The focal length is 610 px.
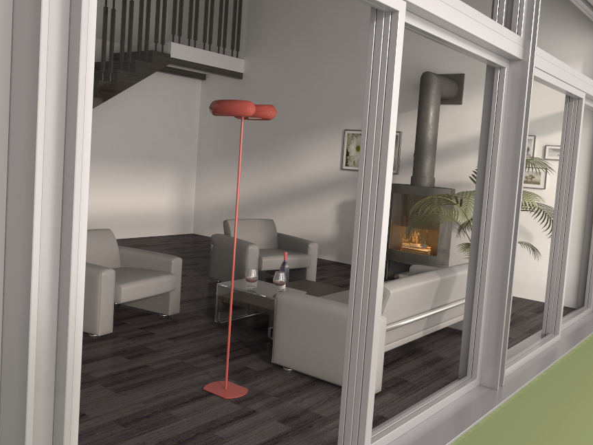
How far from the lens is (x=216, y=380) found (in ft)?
13.2

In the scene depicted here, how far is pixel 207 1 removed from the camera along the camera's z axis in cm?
920

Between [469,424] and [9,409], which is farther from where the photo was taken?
[469,424]

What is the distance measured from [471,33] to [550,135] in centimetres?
419

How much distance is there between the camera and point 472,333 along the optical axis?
4.14 m

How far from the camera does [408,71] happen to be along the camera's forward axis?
26.4 ft

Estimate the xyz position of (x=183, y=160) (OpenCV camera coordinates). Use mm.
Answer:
(-1934, -1065, 10505)

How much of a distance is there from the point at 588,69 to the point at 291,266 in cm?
396

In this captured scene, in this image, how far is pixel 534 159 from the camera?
21.2ft

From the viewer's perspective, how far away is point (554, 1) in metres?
6.83

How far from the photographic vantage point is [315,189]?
29.9 ft

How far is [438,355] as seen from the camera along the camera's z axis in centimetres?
482

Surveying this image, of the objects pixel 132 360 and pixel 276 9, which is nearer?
pixel 132 360

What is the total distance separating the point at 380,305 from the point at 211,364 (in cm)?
188

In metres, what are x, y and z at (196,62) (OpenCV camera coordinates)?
(-1.51, -2.41, 9.17)

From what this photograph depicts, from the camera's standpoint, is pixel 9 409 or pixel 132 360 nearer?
pixel 9 409

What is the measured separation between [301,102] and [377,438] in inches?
265

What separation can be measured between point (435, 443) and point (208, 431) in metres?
1.21

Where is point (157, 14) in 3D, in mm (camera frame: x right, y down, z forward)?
(-1948, -2924, 8532)

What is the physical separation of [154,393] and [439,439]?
1696mm

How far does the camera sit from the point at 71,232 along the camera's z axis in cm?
152

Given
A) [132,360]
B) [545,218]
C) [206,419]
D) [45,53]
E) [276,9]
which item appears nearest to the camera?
[45,53]

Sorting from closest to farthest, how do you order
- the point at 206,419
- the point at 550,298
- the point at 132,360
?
the point at 206,419 < the point at 132,360 < the point at 550,298
